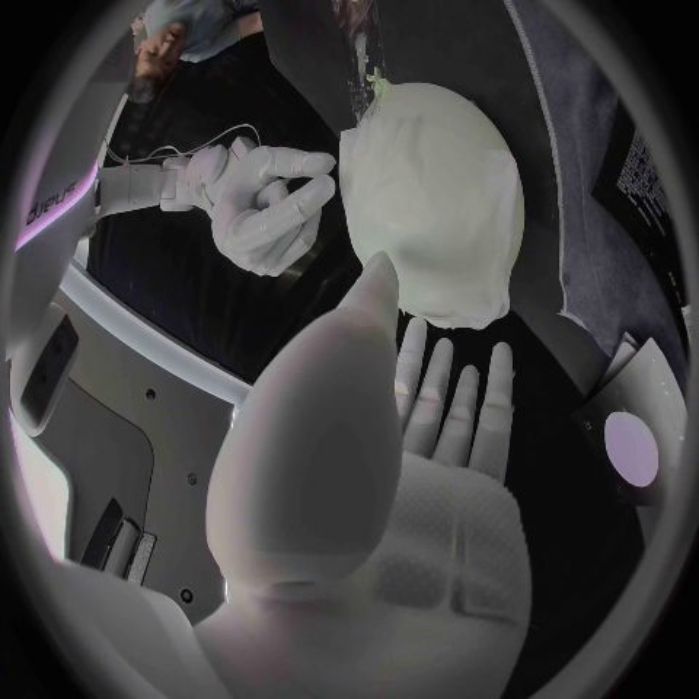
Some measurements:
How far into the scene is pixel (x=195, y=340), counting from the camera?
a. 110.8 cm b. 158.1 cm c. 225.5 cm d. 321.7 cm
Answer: a
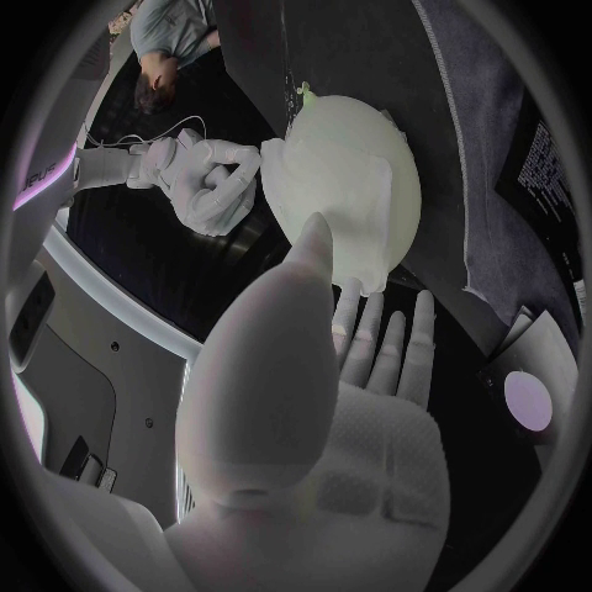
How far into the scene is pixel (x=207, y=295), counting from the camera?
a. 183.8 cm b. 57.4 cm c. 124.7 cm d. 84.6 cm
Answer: c
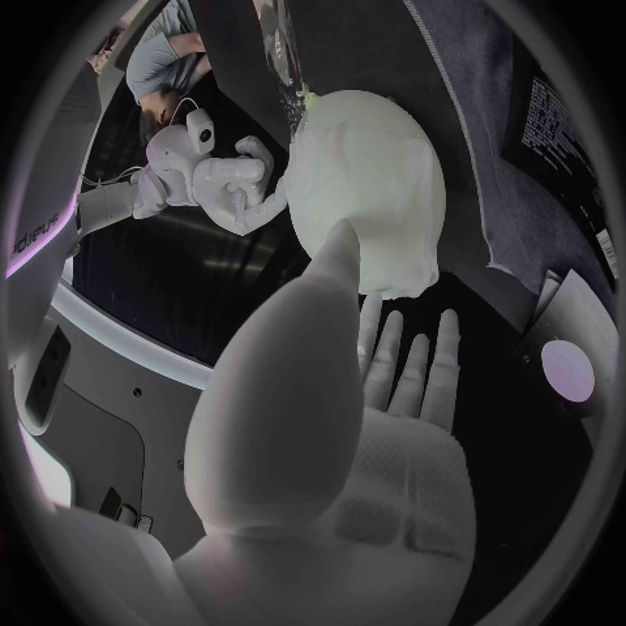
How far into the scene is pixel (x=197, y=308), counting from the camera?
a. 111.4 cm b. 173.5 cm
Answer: a
